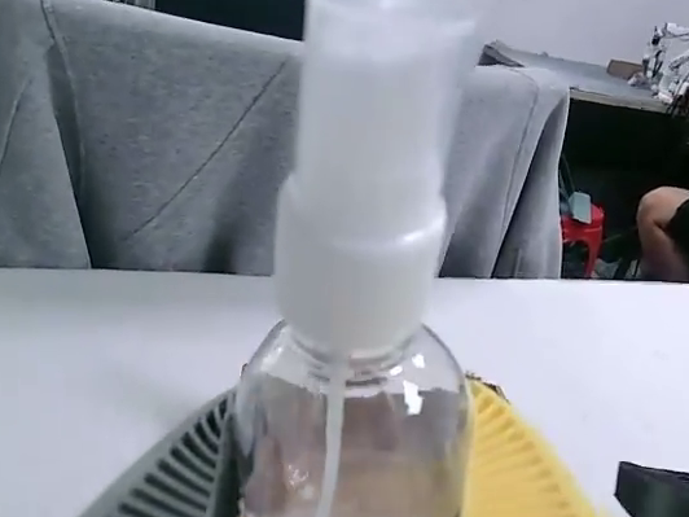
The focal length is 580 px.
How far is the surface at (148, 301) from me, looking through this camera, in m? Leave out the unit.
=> 0.48
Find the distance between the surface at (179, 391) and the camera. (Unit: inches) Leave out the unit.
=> 15
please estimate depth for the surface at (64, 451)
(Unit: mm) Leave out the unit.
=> 336
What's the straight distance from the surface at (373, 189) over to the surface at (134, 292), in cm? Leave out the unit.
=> 44
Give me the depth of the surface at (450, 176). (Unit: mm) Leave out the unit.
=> 568
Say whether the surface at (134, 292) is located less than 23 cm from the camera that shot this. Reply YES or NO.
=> NO.
